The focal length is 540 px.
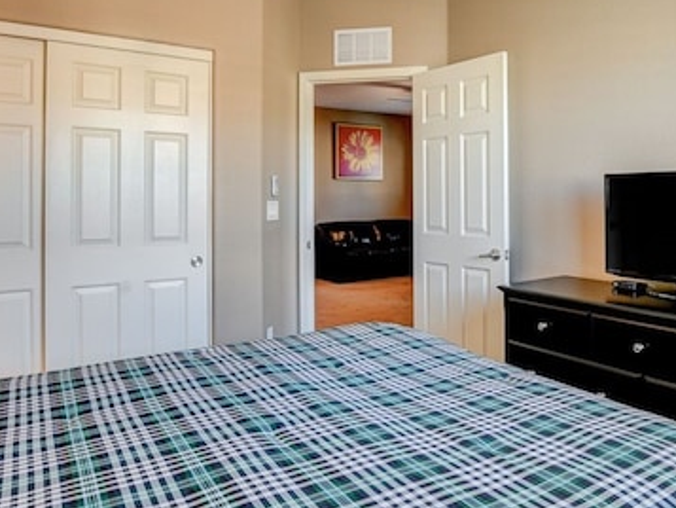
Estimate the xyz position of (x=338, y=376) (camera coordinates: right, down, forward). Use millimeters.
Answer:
(12, 347, 1637)

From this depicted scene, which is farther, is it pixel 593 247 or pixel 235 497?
pixel 593 247

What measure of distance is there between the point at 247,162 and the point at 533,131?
1.74 m

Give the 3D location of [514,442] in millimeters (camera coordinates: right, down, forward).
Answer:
(375, 392, 1144)

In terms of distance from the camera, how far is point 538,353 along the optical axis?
7.99ft

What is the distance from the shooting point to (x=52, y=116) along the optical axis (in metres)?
2.88

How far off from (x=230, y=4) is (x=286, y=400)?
103 inches

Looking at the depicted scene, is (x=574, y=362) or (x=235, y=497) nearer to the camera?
(x=235, y=497)

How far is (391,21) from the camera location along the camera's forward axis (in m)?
3.61

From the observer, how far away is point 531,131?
3006 millimetres

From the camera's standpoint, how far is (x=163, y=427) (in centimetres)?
135

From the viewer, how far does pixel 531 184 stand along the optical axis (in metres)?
3.04

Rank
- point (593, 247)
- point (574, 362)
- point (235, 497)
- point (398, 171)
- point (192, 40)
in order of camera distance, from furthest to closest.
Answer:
point (398, 171) → point (192, 40) → point (593, 247) → point (574, 362) → point (235, 497)

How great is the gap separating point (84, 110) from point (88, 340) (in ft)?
3.88

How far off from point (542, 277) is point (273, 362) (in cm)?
184

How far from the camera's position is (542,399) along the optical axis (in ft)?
4.46

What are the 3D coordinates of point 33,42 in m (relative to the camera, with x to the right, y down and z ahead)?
(-1.47, -1.05, 2.81)

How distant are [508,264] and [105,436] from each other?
2210mm

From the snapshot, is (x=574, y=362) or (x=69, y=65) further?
(x=69, y=65)

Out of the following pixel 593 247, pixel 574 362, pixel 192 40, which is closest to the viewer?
pixel 574 362

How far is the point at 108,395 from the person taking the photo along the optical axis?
1.58 m

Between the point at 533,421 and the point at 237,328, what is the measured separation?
8.04 feet

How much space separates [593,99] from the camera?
8.60 feet
